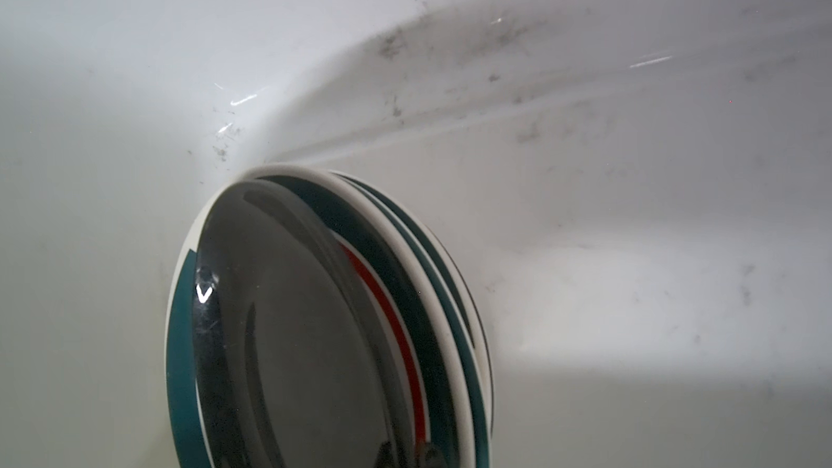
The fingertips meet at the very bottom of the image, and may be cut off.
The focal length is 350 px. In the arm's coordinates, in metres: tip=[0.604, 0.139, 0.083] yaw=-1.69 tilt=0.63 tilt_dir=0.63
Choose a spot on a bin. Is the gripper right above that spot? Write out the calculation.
Bin: at (59, 110)
Spot straight below the gripper: (469, 376)
Error right in the image ≈ -0.167 m
Error up in the image ≈ 0.112 m
Image right, in the arm's axes = (cos(yaw), sin(yaw)) = (cos(-1.69), sin(-1.69)) = (-0.119, -0.993)
Image up, in the arm's axes = (-sin(yaw), cos(yaw)) = (0.993, -0.119)
Move = error right × image right + error up × image up = -0.167 × (-0.119, -0.993) + 0.112 × (0.993, -0.119) = (0.131, 0.153) m
New position = tip + move = (0.604, 0.139) + (0.131, 0.153) = (0.735, 0.292) m
Length of the move = √(0.131² + 0.153²) = 0.201 m
Lined up (within 0.02 m)? 0.201 ≥ 0.02, so no
